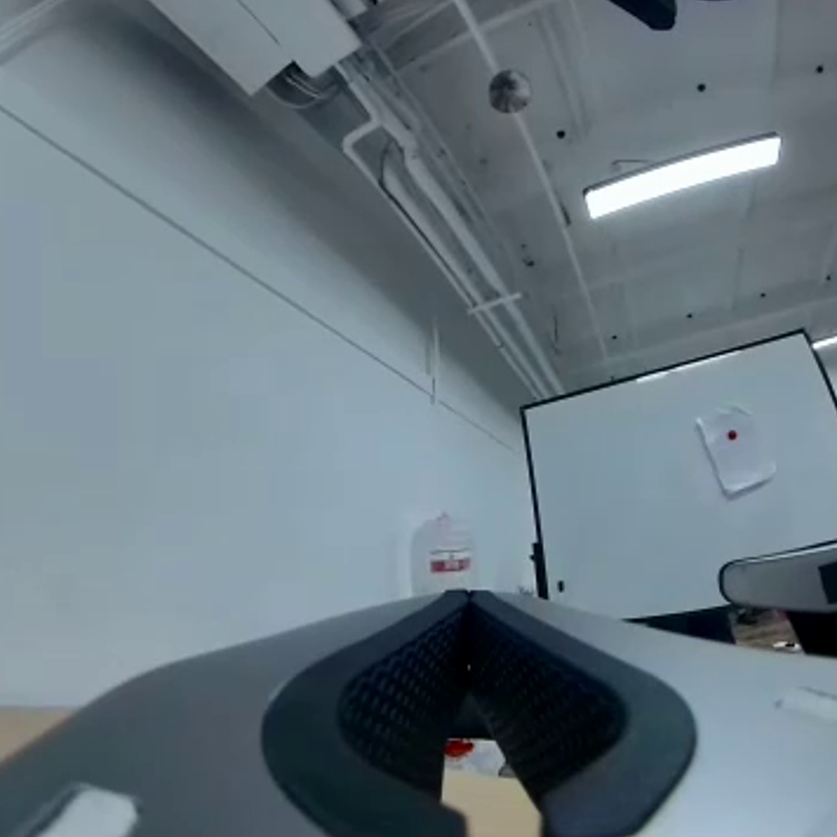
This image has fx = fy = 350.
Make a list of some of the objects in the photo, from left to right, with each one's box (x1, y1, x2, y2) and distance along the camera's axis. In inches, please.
white plastic bag: [411, 513, 477, 595], 61.5 in
ceiling light: [583, 134, 781, 219], 61.4 in

